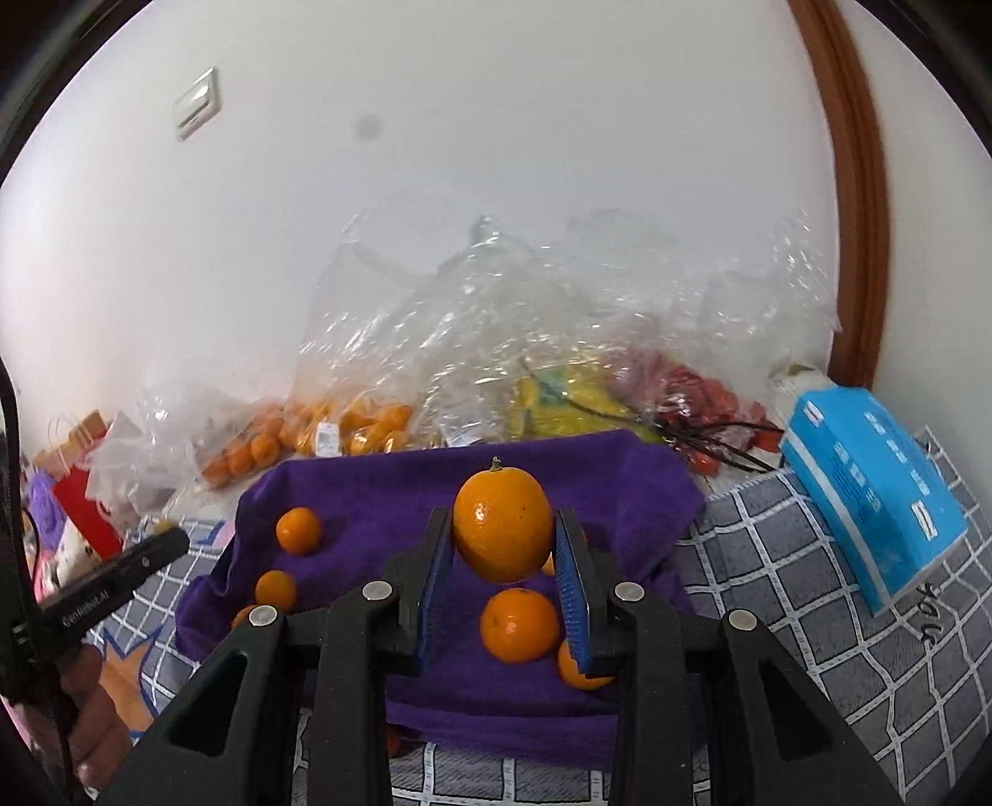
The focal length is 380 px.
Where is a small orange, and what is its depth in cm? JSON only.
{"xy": [297, 530], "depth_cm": 26.6}
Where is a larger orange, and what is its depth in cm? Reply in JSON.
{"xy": [501, 519], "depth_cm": 10.4}
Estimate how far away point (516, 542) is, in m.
0.102
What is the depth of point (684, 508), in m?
0.218
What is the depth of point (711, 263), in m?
0.343
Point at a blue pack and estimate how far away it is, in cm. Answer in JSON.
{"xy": [831, 421], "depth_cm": 18.1}
